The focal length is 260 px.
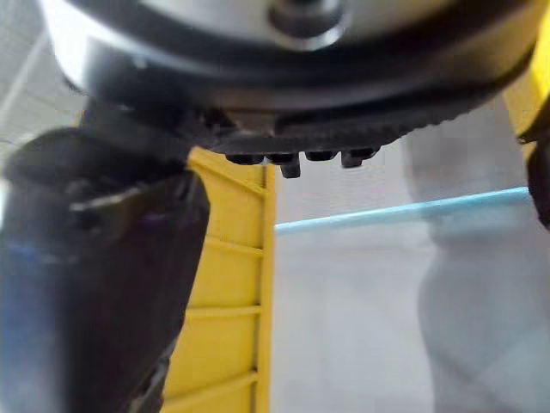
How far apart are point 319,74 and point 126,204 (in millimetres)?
39

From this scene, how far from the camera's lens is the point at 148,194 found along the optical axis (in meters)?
0.046

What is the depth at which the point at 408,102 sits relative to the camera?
48mm

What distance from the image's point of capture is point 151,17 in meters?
0.039

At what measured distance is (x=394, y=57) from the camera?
4.2 cm

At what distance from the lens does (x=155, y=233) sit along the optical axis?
1.94 inches

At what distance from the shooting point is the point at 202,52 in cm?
4.0

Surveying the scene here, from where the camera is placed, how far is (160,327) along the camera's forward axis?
5.6 cm

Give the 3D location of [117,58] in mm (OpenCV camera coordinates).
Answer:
(-27, -25, 42)

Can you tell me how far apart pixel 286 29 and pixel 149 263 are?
47 mm

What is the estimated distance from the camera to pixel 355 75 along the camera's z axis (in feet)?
0.143

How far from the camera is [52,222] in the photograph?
1.54 inches

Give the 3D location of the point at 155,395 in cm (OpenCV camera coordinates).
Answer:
(-3.0, 4.3, 6.1)

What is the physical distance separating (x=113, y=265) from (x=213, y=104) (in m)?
0.033

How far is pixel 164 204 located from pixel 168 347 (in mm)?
35

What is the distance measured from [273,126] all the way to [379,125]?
21 mm

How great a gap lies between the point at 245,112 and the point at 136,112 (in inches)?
0.78

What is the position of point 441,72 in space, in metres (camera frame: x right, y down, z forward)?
(0.027, -0.024, 0.044)
